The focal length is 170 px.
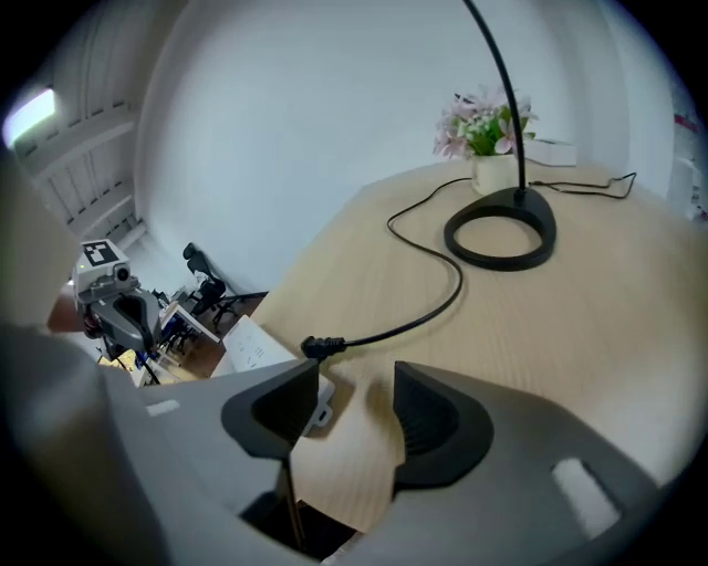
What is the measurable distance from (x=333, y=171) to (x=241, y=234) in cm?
113.4

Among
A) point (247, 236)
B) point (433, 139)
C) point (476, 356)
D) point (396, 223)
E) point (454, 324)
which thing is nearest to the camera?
point (476, 356)

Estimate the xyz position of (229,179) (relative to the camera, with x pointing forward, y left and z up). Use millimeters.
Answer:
(975, 953, 770)

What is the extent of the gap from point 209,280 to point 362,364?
2948mm

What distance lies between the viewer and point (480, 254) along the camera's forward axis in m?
0.157

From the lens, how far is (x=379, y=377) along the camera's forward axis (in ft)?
0.414

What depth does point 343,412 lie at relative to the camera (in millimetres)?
115

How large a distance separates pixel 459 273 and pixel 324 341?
0.497 feet

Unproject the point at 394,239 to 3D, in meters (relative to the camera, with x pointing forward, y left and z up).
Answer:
(0.272, -0.066, 0.070)

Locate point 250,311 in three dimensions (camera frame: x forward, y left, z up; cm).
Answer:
(204.7, 142.8, -41.4)

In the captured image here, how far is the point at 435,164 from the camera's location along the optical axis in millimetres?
606

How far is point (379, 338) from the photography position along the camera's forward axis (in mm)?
135

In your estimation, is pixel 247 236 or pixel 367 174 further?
pixel 247 236

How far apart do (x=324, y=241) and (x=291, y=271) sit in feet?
0.364

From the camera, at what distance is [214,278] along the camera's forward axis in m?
2.114

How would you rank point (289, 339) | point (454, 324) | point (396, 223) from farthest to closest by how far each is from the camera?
1. point (396, 223)
2. point (289, 339)
3. point (454, 324)

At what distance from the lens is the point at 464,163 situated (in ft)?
1.521

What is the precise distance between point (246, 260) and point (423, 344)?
200.4 cm

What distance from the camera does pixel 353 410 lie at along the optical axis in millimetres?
114

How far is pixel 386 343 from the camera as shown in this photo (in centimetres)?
14.7

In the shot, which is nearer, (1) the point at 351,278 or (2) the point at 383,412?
(2) the point at 383,412

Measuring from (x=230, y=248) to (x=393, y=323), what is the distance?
2.060 m
